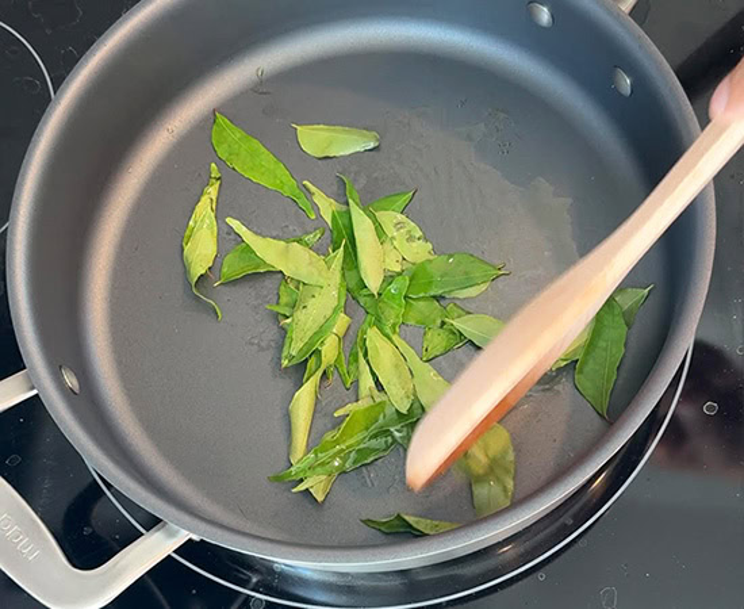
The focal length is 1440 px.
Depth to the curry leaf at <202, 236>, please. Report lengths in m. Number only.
0.605
